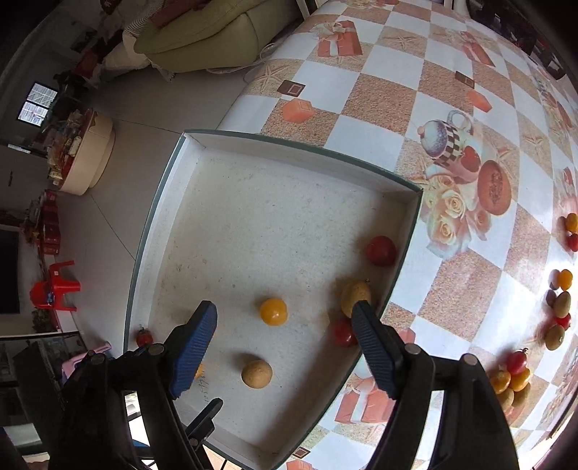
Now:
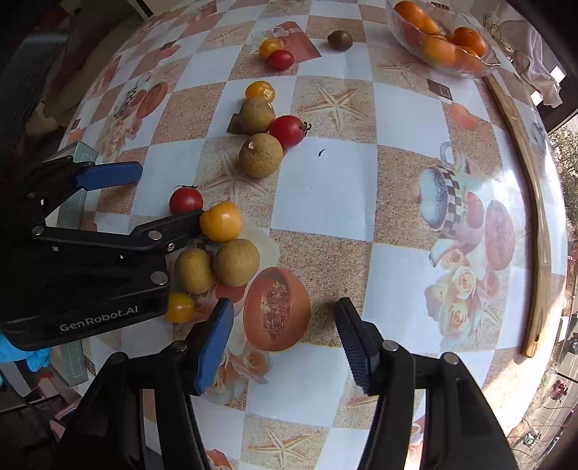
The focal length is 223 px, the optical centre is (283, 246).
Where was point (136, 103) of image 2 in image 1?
[470, 168]
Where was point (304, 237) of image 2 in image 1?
[538, 379]
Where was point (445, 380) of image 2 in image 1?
on the gripper
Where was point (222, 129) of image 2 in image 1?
[544, 294]
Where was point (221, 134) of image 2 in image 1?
[543, 299]
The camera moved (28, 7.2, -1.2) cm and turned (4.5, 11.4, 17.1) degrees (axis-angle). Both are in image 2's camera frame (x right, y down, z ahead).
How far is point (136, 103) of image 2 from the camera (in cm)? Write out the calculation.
Match in image 1: (470, 168)
Lens distortion: too large to triangulate
Depth by eye ≈ 17.7 cm
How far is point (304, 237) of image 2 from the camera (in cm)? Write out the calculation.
Match in image 1: (538, 379)
Lens distortion: too large to triangulate
Depth by eye ≈ 13.2 cm
